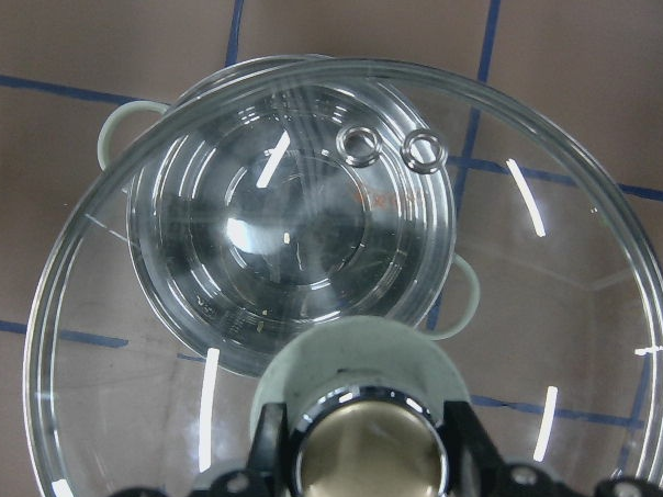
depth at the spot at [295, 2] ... 48.0 cm.
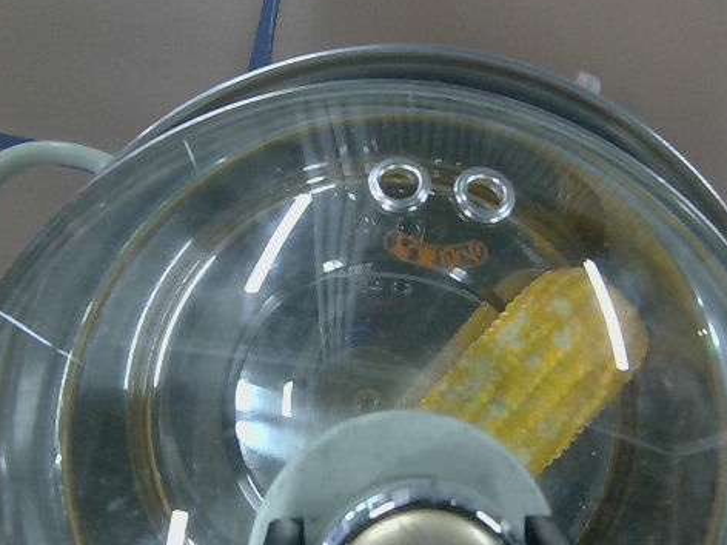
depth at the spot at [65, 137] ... 34.1 cm.
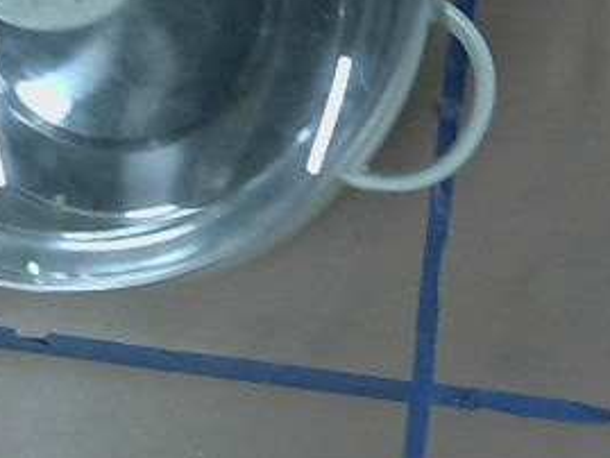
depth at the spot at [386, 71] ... 35.9 cm.
